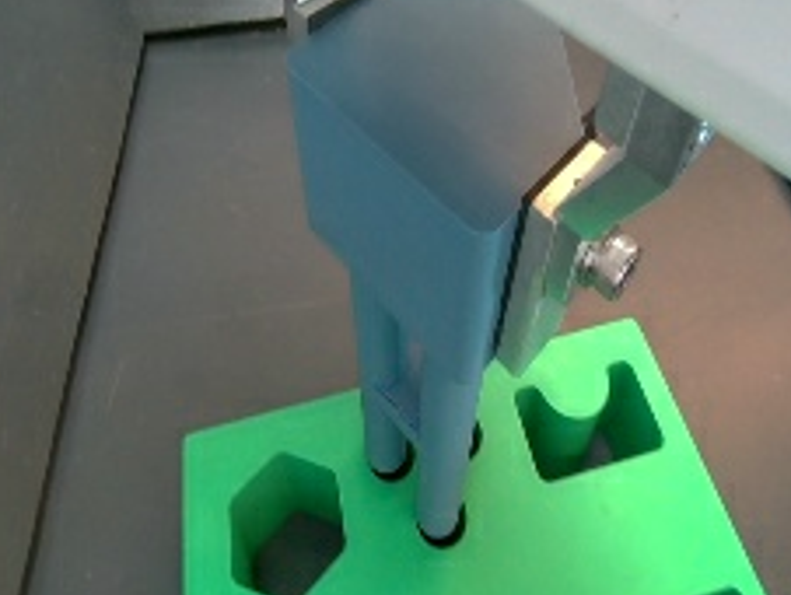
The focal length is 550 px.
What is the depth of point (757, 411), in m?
0.313
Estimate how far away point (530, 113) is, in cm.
13.5
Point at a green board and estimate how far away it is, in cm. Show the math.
Pixel: (600, 568)
Edges: (187, 556), (743, 556)
Apparent span = 743 - 187 = 556 px
Real span ≈ 23.3 cm
Depth = focal length · real span / apparent span = 550 · 23.3 / 556 = 23.0 cm
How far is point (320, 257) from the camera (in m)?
0.373
